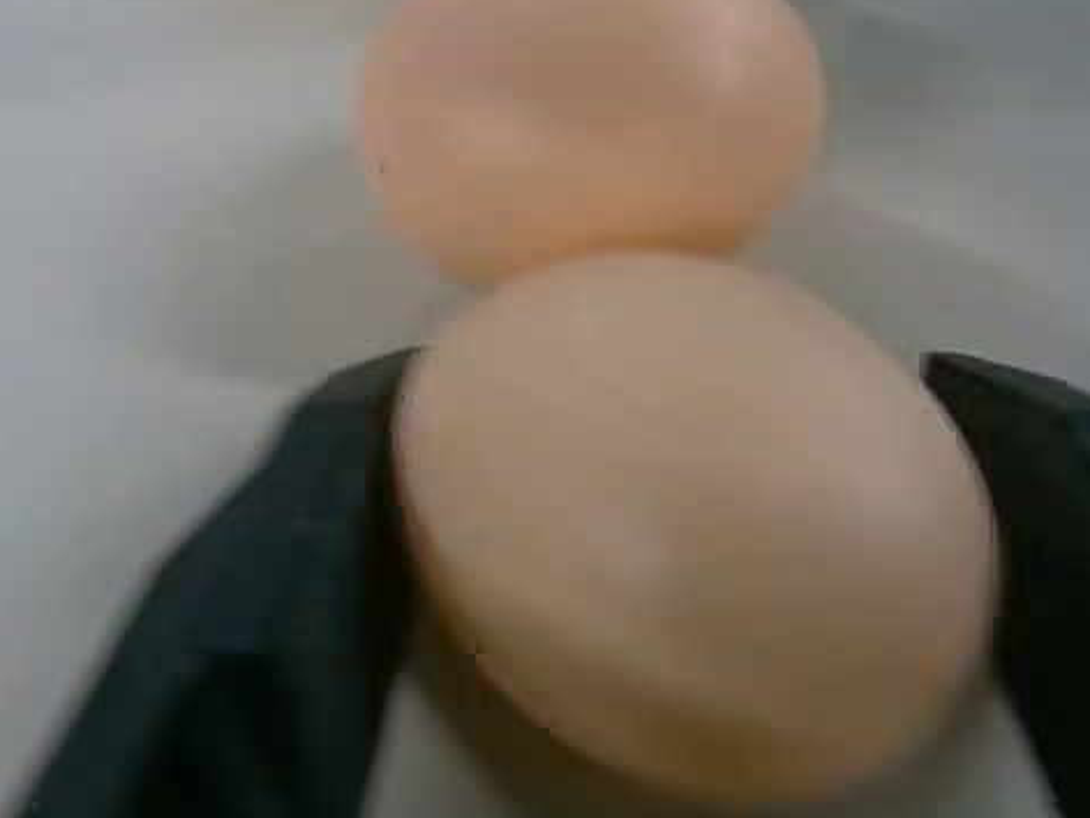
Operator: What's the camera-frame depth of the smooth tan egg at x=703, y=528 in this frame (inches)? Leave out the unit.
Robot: 2.6
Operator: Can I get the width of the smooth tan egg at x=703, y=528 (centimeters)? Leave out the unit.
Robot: 5.2
